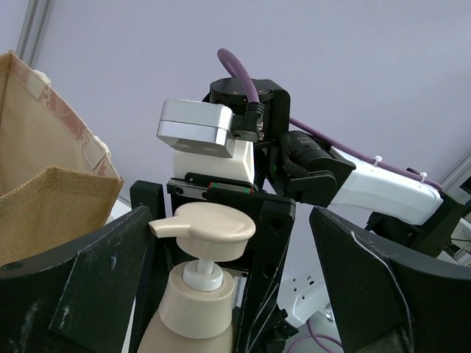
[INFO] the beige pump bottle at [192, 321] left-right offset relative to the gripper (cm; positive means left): 2
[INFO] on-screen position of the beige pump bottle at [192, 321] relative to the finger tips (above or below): below
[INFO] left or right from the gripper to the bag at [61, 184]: left
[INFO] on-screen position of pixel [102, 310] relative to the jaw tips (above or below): below
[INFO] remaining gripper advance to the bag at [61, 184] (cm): 9
